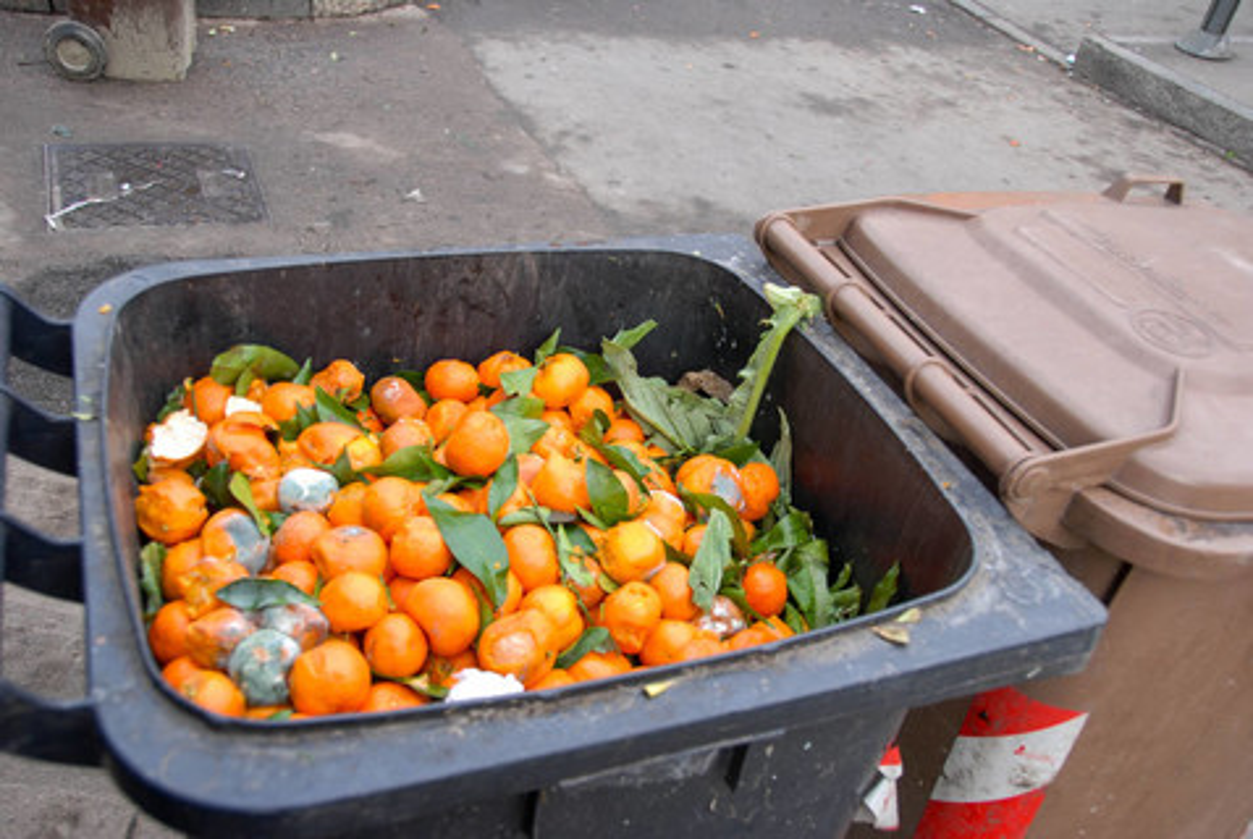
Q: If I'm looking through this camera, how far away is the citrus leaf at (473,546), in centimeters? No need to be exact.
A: That's 123 cm.
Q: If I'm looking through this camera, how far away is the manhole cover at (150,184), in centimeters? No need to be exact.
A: That's 274 cm.
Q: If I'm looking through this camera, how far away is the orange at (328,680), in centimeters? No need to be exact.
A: That's 111 cm.
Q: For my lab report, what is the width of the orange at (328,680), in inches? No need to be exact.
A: Somewhere near 2 in.
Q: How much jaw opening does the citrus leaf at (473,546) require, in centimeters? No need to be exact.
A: Best guess: 4 cm.
